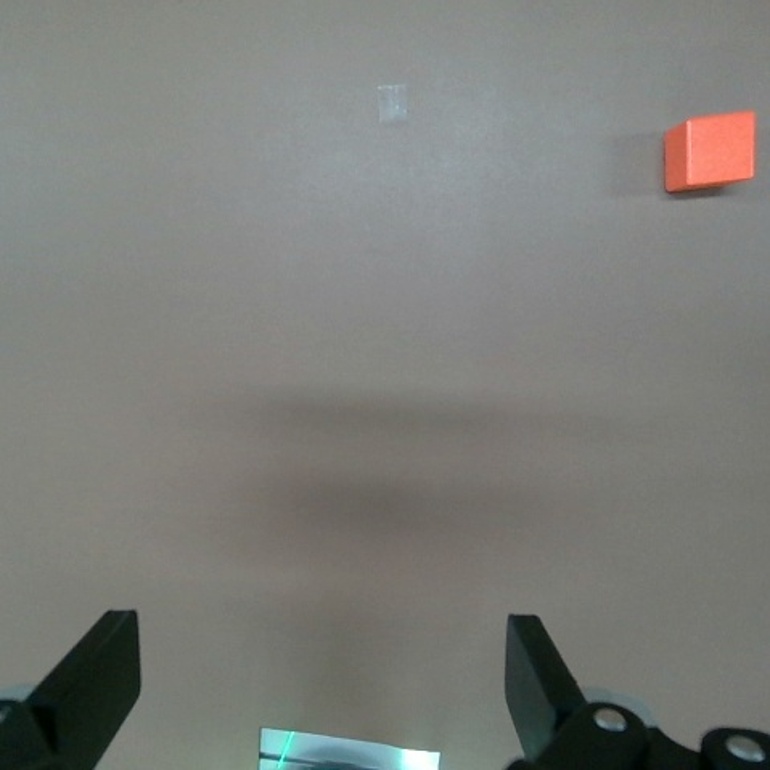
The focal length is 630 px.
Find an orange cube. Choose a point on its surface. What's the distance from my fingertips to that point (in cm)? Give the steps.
Where the fingertips would meet: at (325, 626), depth ~ 16.4 cm
Orange cube: at (711, 150), depth ~ 47.7 cm
Forward = object depth - fingertip depth = 47.7 - 16.4 = 31.3 cm
Right of the fingertips ~ 27.8 cm
Down from the fingertips ~ -24.8 cm
Total distance = sqrt(forward**2 + right**2 + down**2) = sqrt(31.3**2 + 27.8**2 + (-24.8)**2) = 48.7 cm
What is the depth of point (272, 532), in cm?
62.8
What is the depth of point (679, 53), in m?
0.500
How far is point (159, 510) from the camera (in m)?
0.636
